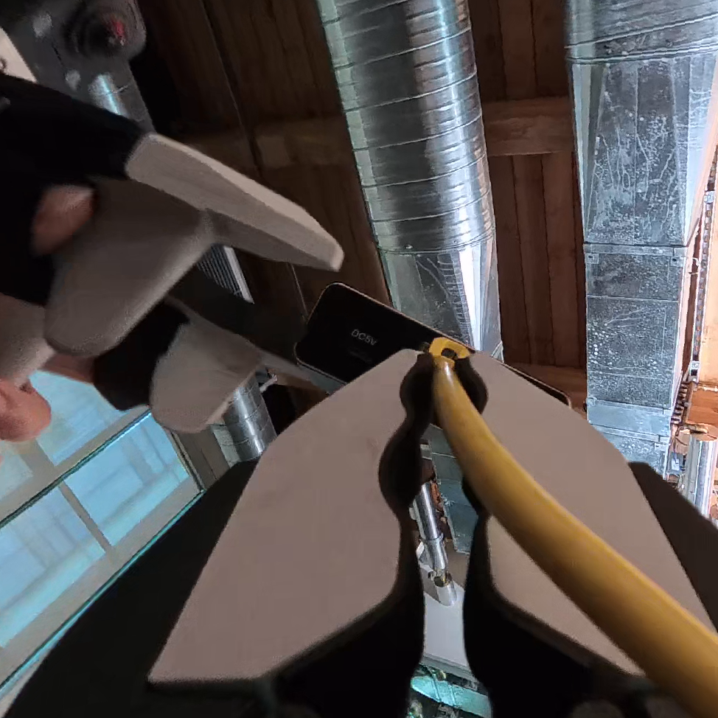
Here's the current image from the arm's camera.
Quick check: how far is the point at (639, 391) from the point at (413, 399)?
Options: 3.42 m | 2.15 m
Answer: 2.15 m
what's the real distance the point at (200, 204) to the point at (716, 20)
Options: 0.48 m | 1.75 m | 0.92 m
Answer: 1.75 m
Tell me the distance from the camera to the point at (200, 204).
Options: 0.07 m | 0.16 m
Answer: 0.16 m
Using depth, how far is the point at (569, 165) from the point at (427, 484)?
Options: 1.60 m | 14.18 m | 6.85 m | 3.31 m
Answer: 1.60 m
